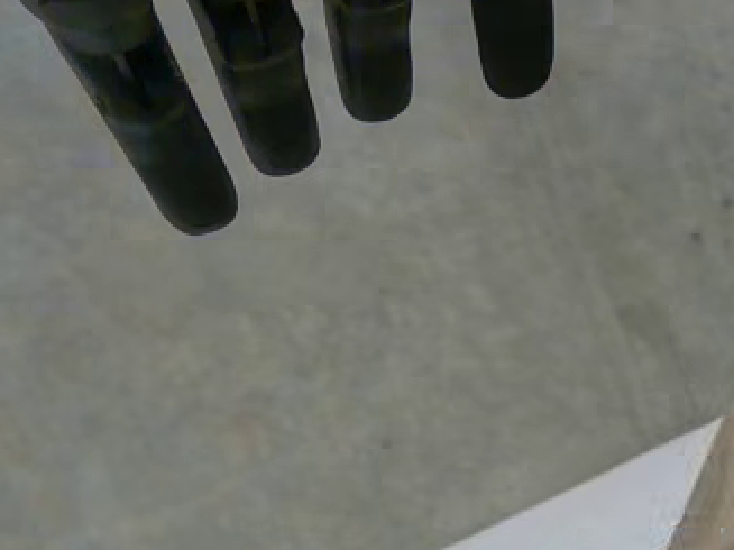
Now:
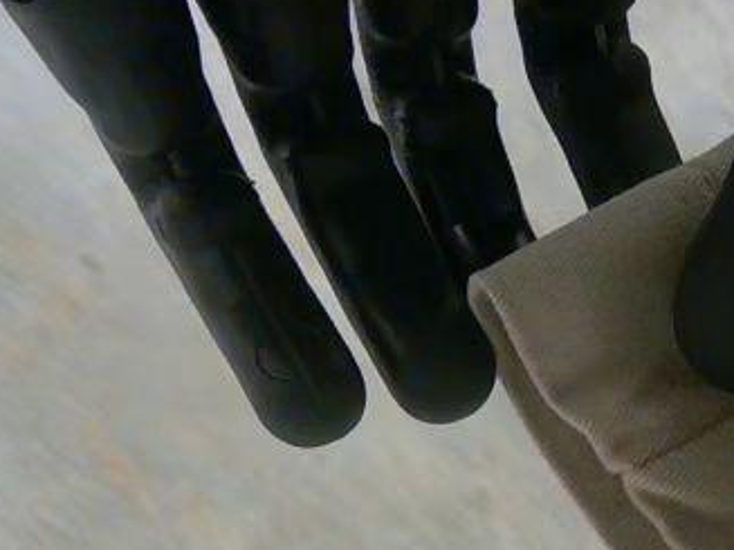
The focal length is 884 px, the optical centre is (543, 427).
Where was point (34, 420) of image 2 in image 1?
out of view
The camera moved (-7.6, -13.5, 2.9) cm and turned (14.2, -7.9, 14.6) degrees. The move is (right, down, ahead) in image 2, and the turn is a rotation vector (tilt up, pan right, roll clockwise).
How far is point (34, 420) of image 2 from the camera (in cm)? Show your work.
Same point in image 1: out of view, so can't triangulate
Estimated depth: about 67.8 cm
